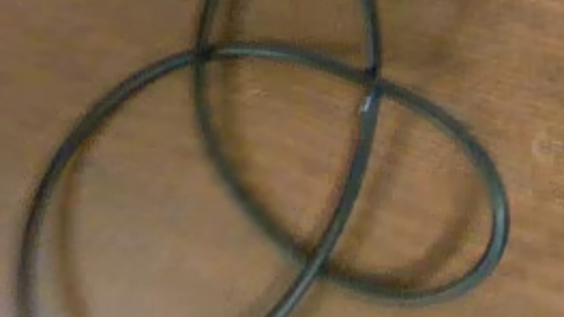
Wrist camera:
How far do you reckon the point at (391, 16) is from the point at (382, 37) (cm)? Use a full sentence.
distance from the point at (391, 16) to the point at (382, 37) is roughly 0.9 centimetres
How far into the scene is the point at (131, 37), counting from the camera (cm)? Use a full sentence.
From where the picture was taken, the point at (131, 37) is about 30.9 centimetres away.
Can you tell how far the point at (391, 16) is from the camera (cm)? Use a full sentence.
The point at (391, 16) has a depth from the camera of 26.7 centimetres.
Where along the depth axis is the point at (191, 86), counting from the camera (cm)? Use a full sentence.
Seen from the camera, the point at (191, 86) lies at a depth of 29.3 centimetres.
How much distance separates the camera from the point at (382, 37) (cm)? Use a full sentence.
The distance from the camera to the point at (382, 37) comes out to 26.6 centimetres.
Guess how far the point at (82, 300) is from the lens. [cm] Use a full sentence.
In this image, the depth of the point at (82, 300) is roughly 29.4 centimetres.
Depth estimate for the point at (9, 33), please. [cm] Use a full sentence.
The distance from the camera to the point at (9, 33) is 33.2 centimetres.
